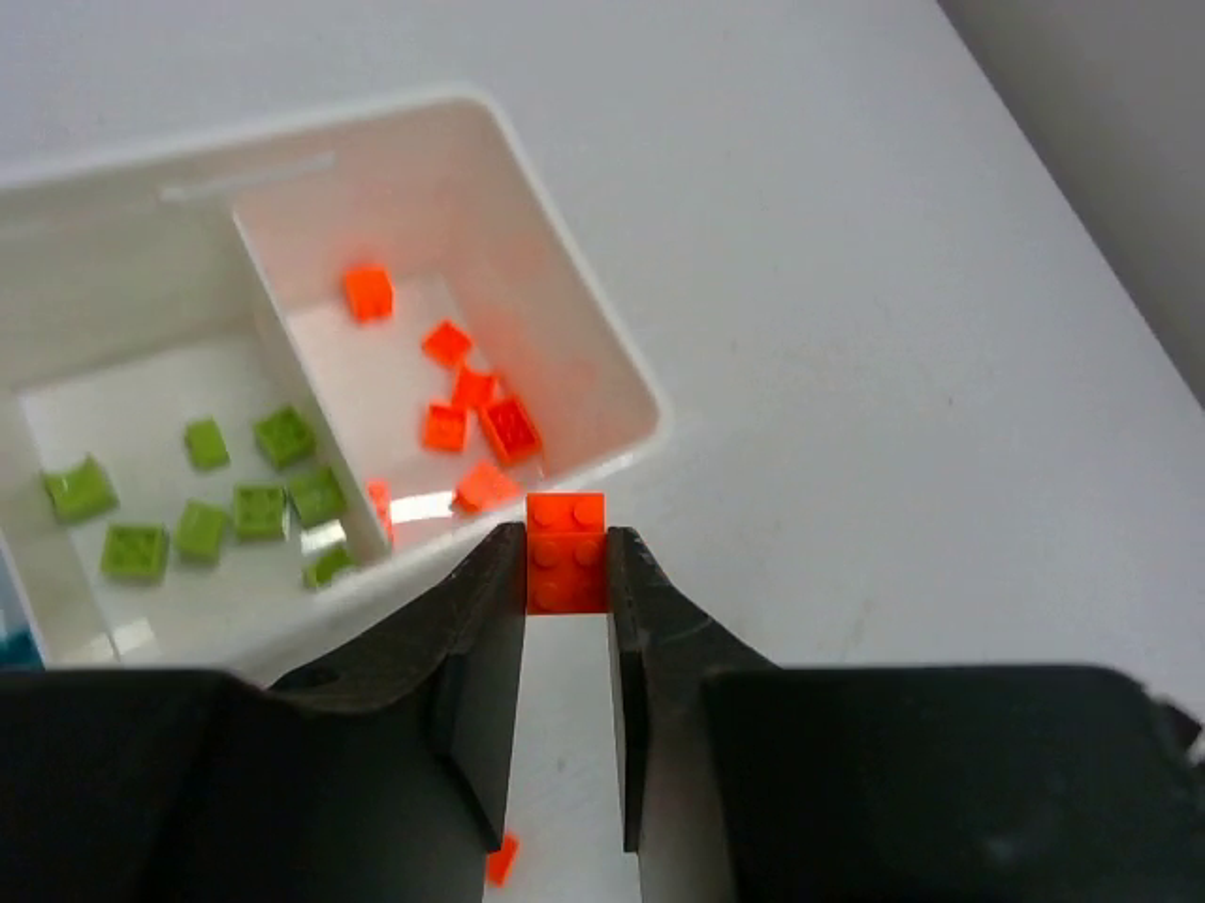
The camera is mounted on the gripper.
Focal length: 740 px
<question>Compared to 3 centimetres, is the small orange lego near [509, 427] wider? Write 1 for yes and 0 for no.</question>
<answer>0</answer>
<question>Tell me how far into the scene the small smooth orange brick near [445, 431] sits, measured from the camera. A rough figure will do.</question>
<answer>Roughly 29 centimetres</answer>
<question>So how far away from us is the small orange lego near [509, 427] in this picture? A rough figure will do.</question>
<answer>Roughly 30 centimetres</answer>
